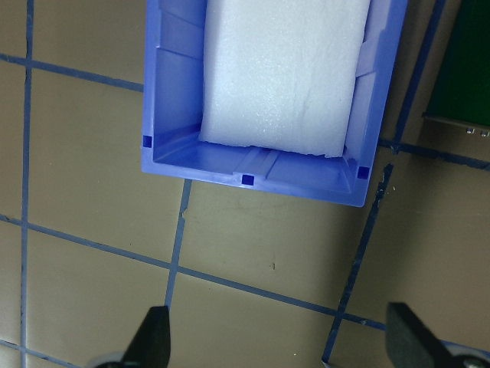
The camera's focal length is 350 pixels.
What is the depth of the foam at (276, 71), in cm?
38.0
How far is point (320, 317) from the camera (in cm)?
49.3
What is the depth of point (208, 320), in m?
0.526
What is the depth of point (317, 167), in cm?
36.7
